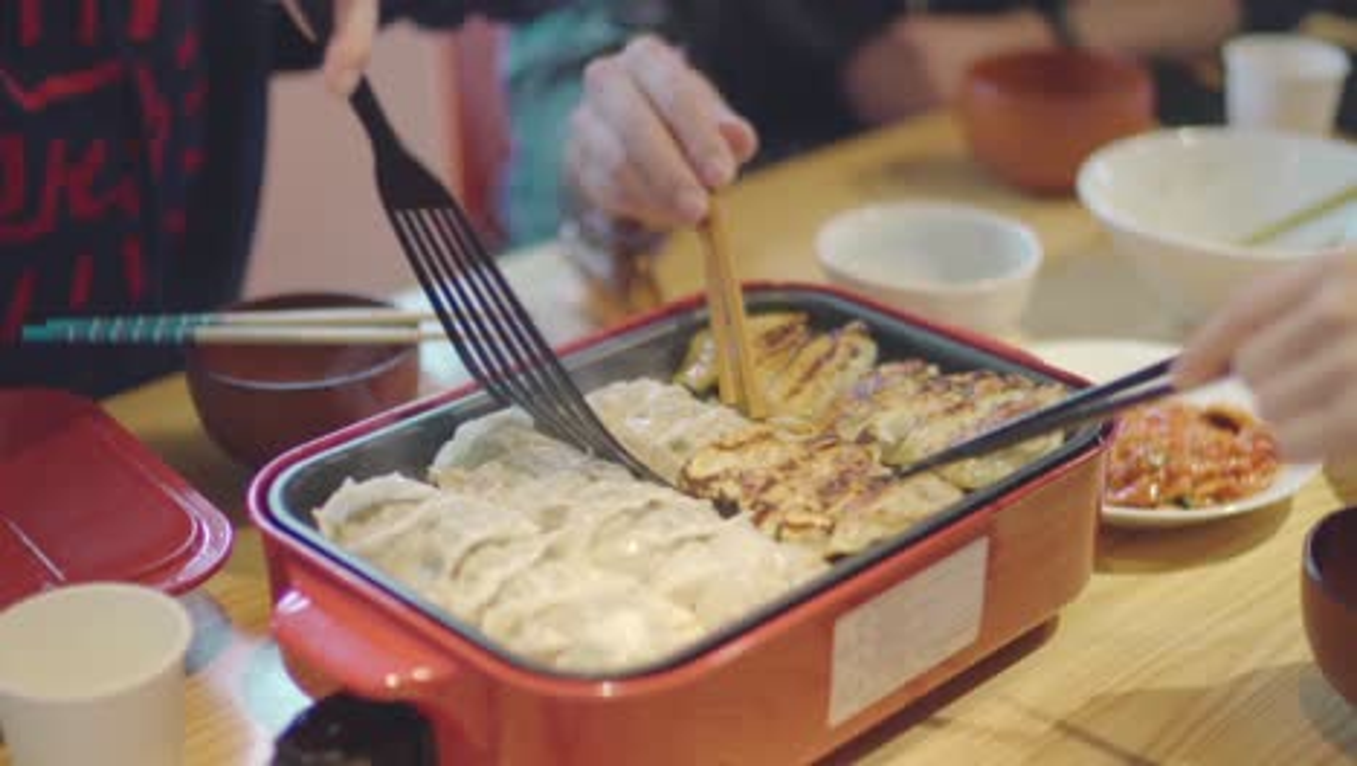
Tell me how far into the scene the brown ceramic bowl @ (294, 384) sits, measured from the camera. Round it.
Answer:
Approximately 124 centimeters.
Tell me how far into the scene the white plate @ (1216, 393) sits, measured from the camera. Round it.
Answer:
Approximately 133 centimeters.
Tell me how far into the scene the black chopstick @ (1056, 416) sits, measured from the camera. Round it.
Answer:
Approximately 105 centimeters.
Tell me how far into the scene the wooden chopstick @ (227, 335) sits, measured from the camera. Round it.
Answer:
Approximately 125 centimeters.
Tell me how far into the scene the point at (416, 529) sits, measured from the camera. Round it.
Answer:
Approximately 107 centimeters.
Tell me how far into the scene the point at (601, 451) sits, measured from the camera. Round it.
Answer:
Approximately 115 centimeters.
